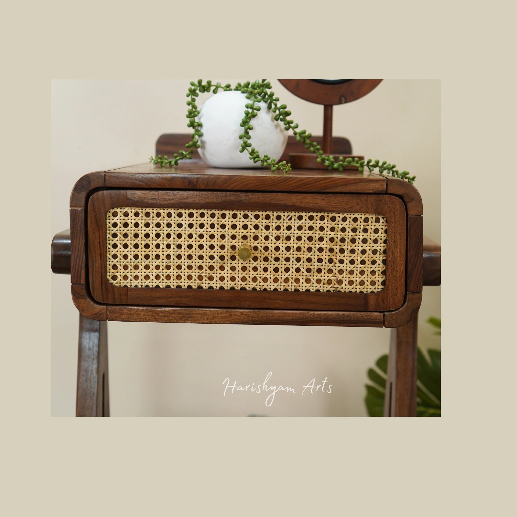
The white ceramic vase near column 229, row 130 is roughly 0.127 meters across.
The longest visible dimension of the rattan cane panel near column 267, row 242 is 0.342 meters.
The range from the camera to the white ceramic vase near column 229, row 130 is 0.996 meters.
